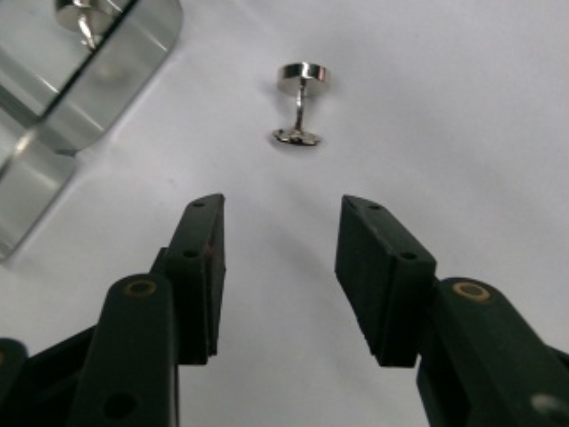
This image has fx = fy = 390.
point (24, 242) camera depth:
13.9 centimeters.
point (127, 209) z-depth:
14.2 centimeters.
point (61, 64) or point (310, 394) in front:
Point (61, 64).
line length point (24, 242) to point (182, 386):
8.4 centimeters.
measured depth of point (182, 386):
15.1 centimeters.
